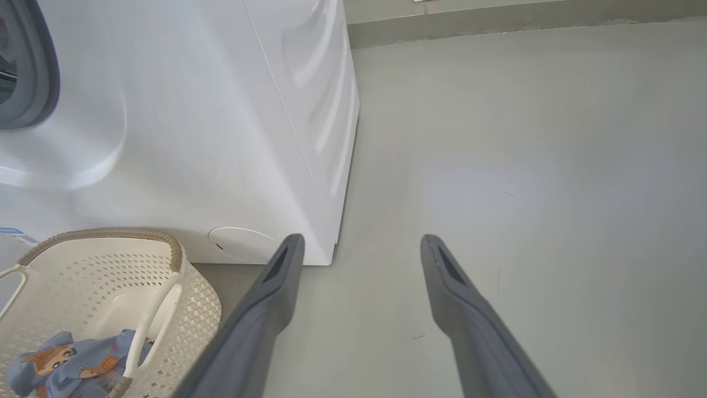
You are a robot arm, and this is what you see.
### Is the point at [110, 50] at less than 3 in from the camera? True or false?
false

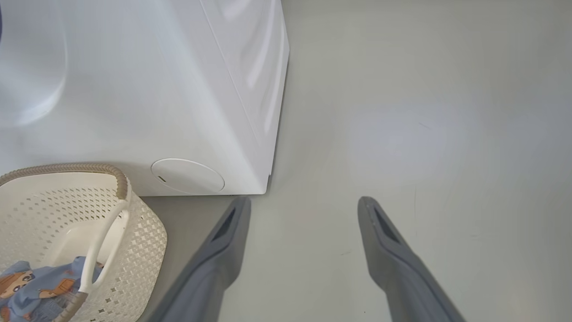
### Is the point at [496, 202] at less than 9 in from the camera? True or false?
false

